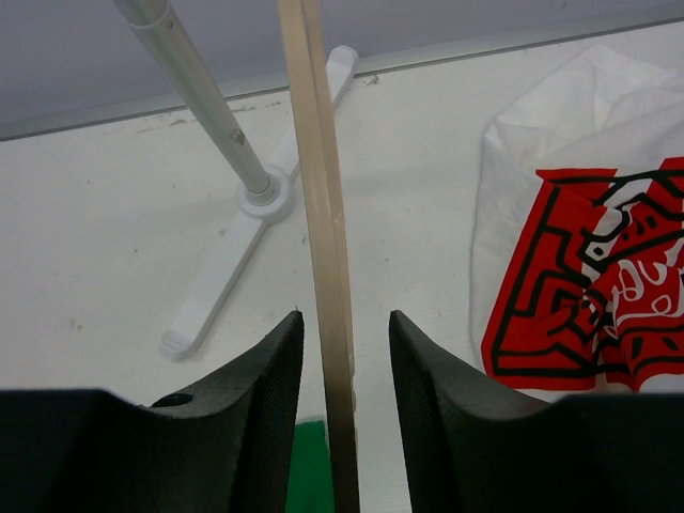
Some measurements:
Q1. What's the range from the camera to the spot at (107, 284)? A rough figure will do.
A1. about 0.45 metres

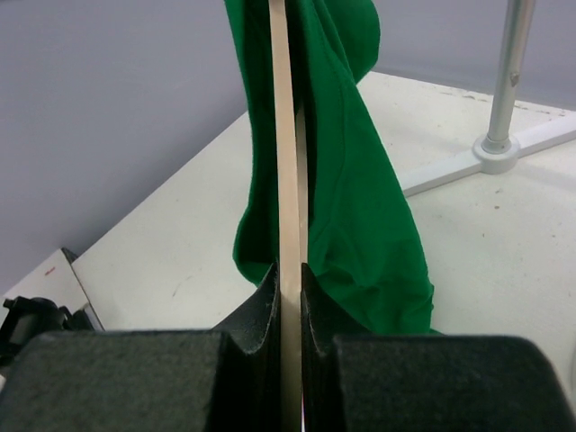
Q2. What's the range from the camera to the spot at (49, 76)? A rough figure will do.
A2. about 0.58 metres

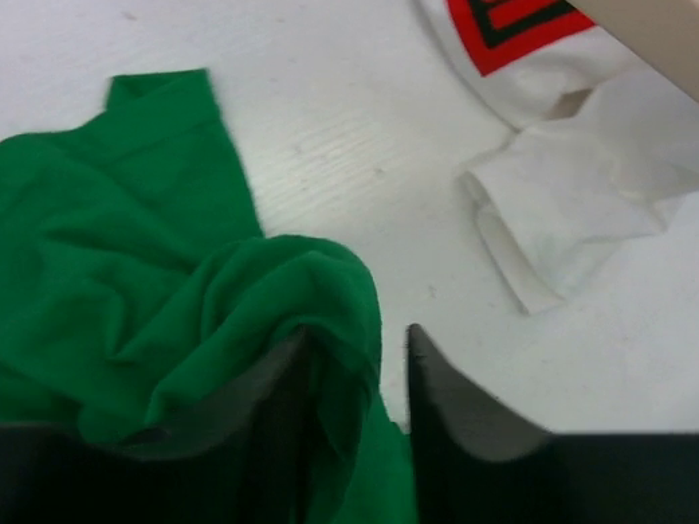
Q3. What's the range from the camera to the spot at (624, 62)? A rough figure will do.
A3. about 0.24 metres

